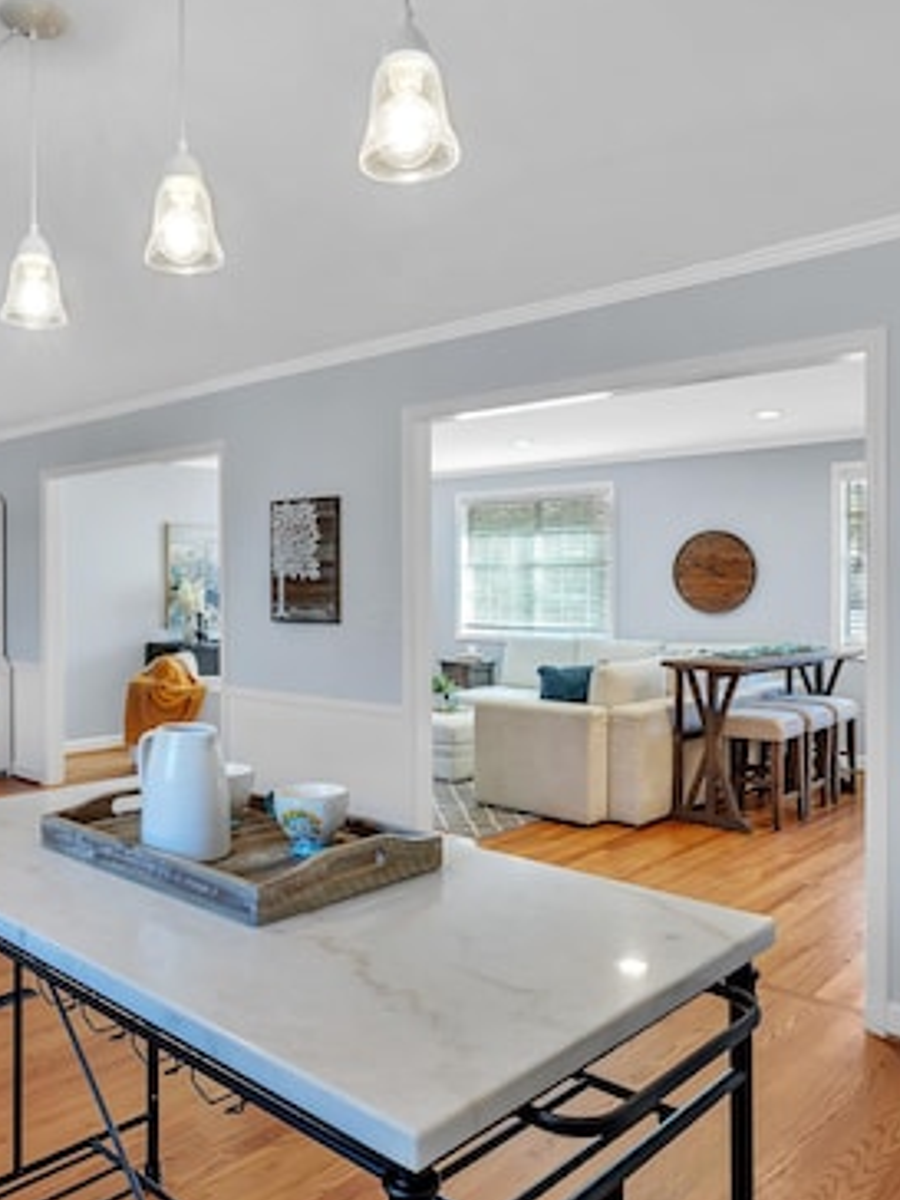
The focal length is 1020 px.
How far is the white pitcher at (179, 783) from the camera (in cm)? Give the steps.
Edges: (188, 722), (188, 861)
True span ≈ 20.8 cm
Span in pixels = 861 - 722 = 139 px
Distance from the camera = focal length · true span / span in pixels = 1020 · 20.8 / 139 = 152.6 cm
